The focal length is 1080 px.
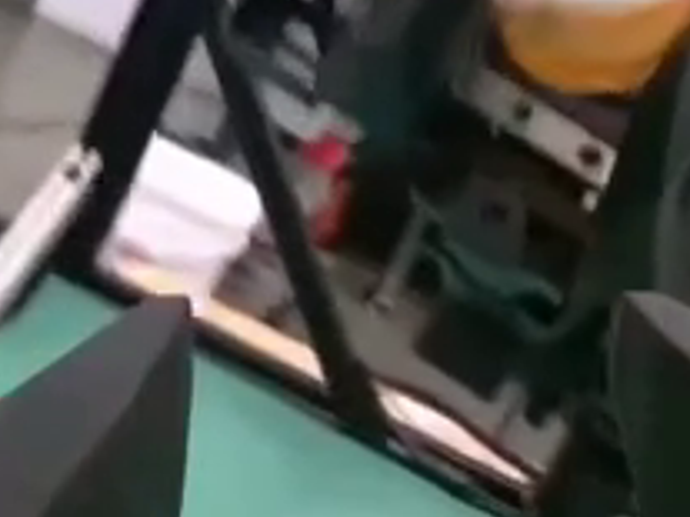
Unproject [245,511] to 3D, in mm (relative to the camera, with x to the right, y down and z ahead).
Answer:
(-51, 124, 549)

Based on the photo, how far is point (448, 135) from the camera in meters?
0.284

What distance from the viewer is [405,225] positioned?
0.302m

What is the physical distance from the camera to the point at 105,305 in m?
0.698

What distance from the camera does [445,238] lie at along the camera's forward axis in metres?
0.297

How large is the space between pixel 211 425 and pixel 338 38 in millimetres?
372

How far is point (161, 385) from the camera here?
89 millimetres

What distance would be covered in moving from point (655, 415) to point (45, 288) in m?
0.621

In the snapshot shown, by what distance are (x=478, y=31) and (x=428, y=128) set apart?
0.102ft

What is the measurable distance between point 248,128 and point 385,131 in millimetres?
379

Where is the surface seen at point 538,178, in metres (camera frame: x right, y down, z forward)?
(0.049, -0.021, 0.279)

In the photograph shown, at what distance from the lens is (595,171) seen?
0.884 feet

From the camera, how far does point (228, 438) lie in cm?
61.2

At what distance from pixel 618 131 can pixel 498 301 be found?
0.061 meters

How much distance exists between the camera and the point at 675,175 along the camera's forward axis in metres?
0.224

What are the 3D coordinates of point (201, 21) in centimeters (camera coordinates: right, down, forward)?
(-8.8, -14.4, 64.1)

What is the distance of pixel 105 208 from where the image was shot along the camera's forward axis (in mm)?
670
